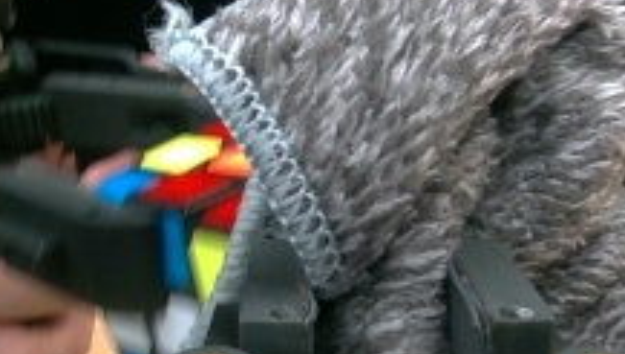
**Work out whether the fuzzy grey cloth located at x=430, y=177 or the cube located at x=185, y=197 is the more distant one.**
The cube, by depth.

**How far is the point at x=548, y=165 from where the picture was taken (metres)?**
0.096 m or so.

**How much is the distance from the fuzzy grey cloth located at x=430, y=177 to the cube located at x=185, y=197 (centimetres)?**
Just about 5.5 cm.

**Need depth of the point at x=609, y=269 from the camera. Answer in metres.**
The point at x=609, y=269 sits about 0.099 m away.

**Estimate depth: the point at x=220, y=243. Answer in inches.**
4.6 in from the camera.

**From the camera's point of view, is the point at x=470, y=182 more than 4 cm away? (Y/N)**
Y

